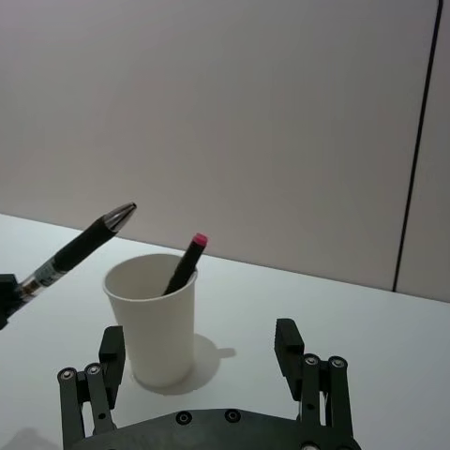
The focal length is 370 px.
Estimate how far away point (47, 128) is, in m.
0.68
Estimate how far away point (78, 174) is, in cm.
68.6
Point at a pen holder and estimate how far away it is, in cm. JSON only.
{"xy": [157, 321], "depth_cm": 32.1}
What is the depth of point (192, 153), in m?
0.55
